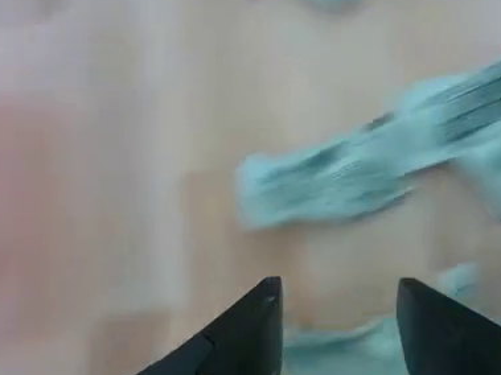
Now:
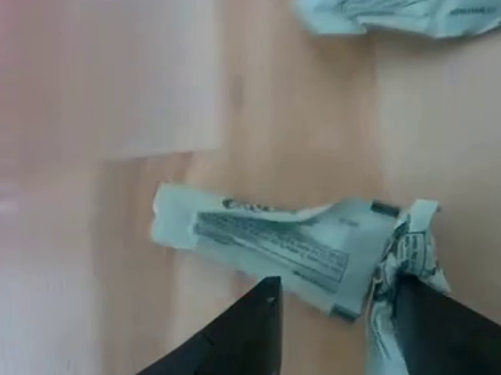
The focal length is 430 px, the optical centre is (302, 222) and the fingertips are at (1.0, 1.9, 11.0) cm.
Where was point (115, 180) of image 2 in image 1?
[106, 337]
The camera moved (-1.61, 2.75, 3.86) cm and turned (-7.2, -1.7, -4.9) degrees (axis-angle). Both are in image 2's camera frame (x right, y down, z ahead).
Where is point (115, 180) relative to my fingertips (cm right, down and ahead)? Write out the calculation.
Same point in image 1: (106, 337)
Lens distortion: small
Without the rotation = (106, 337) rotated by (7.2, 1.7, 4.9) degrees = (119, 264)
Shift in y = 264 − 180 = 84 px
Pixels from centre = 264 − 222 = 42 px
Depth = (focal length × move down − pixels from centre × move ahead) ÷ shift = (430 × 2.75 − 42 × 3.86) ÷ 84 = (1182.5 − 162.12) ÷ 84 = 1020.38 ÷ 84 = 12.1 cm
Right of the camera = (x − centre x) × depth ÷ focal length = (115 − 302) × 12.1 ÷ 430 = -5.3 cm
Down from the camera = (y − centre y) × depth ÷ focal length = (180 − 222) × 12.1 ÷ 430 = -1.2 cm
From the fingertips = (right, down, depth) − fingertips = (-5.3, -1.2, 12.1) − (1.0, 1.9, 11.0) = (-6.3, -3.1, 1.1) cm
Is that point where the fingertips would close? no
